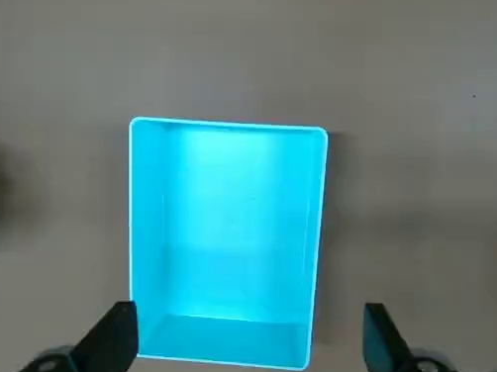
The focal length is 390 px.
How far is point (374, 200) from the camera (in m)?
0.565
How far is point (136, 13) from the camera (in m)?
0.538
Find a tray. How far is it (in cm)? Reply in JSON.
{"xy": [228, 237], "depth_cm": 58.3}
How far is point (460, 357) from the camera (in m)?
0.600
